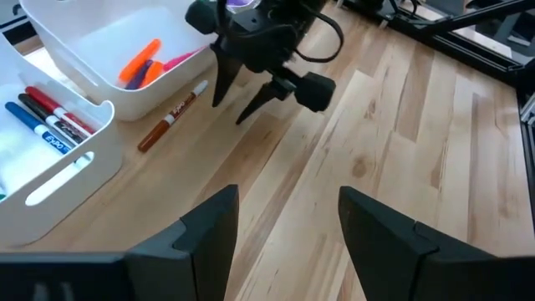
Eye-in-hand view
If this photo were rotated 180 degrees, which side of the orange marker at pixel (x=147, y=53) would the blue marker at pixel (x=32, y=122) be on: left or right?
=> right
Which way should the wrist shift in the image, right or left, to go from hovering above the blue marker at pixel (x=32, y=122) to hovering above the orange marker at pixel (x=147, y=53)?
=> right
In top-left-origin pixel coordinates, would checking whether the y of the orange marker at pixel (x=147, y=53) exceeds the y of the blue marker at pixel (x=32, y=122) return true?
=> no
